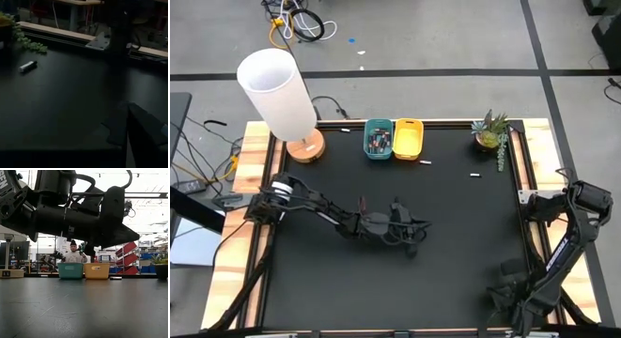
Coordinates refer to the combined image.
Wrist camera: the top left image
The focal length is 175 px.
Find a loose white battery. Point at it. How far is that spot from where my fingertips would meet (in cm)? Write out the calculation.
Where the fingertips would meet: at (126, 109), depth ≈ 11.0 cm
Loose white battery: at (28, 65), depth ≈ 33.6 cm
Ahead = object depth - fingertip depth = 33.6 - 11.0 = 22.6 cm
Right of the fingertips ≈ -16.8 cm
Down from the fingertips ≈ -4.4 cm
Total distance = √(ahead² + right² + down²) = √(22.6² + (-16.8)² + (-4.4)²) = 28.5 cm
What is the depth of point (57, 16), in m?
2.695
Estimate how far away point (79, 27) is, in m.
2.866
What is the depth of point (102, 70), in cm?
38.4
